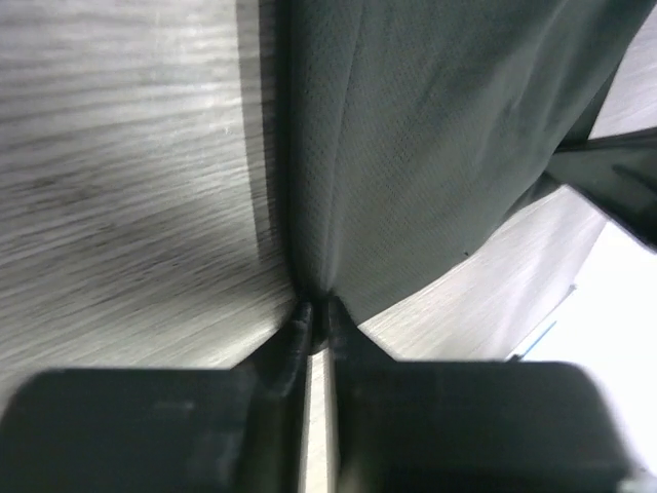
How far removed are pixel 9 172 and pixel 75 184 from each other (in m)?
0.01

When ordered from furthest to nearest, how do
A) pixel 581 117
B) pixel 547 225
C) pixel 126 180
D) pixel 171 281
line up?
pixel 547 225 > pixel 581 117 > pixel 171 281 > pixel 126 180

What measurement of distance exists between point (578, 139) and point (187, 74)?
0.24 meters

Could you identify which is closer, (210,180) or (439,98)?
(210,180)

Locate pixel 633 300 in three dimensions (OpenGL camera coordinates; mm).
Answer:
(499, -85, -654)

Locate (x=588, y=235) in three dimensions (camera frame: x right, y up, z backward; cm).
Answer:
(34.0, 1.7, -52.3)

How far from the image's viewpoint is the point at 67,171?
79 millimetres

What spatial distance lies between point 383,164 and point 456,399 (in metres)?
0.11

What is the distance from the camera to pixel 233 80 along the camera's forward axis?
9.2cm

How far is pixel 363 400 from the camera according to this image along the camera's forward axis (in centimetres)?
3.8

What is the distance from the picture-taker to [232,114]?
0.10 meters

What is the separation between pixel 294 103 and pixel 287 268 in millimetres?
57

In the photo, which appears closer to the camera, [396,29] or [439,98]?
[396,29]

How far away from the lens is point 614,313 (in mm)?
687

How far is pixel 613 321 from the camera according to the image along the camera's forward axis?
69.5 centimetres

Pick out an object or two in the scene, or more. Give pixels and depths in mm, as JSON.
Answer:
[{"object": "dark cloth", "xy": [431, 144], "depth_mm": 150}]

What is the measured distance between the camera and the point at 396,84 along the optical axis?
0.403 feet

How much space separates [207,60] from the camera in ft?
0.28
